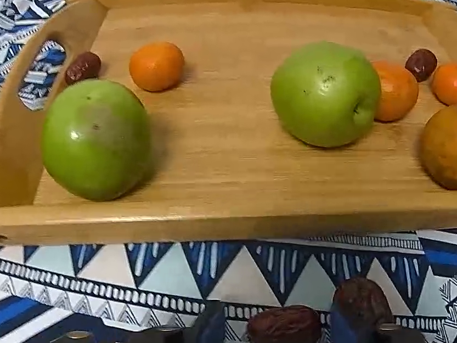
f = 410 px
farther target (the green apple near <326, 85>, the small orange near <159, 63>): small orange
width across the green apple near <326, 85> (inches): 2
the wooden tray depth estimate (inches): 8
